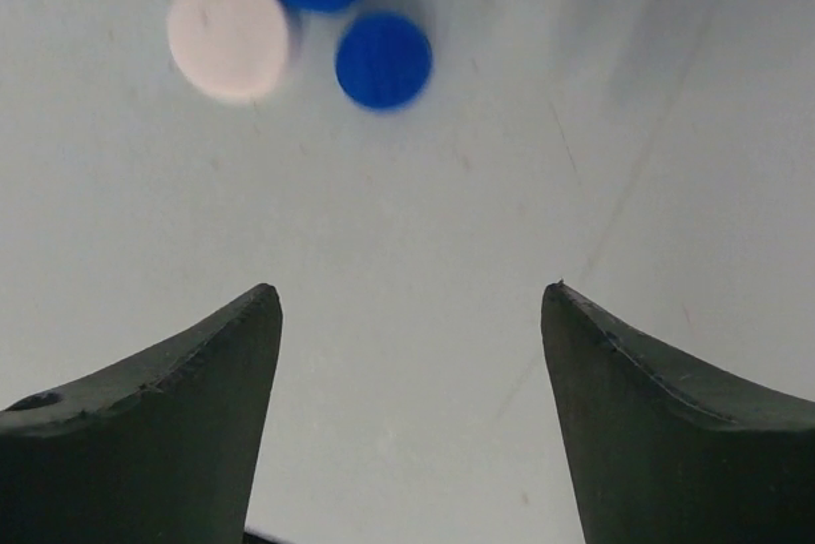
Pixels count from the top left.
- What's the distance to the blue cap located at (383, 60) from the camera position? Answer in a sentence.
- The blue cap located at (383, 60) lies at roughly 17.7 centimetres from the camera.
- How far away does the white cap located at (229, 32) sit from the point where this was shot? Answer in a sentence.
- The white cap located at (229, 32) sits 17.5 centimetres from the camera.
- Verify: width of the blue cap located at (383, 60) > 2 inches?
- nope
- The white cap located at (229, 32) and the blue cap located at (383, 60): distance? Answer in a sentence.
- The straight-line distance between the white cap located at (229, 32) and the blue cap located at (383, 60) is 4.8 centimetres.
